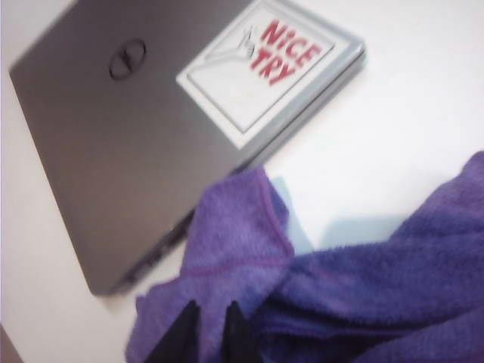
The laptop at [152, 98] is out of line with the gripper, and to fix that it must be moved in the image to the right.
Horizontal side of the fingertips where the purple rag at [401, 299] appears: right
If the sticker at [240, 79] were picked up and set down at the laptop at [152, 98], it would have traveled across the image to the left.
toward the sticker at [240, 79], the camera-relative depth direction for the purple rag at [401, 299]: farther
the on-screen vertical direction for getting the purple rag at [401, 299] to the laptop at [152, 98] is up
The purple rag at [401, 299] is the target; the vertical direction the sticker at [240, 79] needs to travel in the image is down.
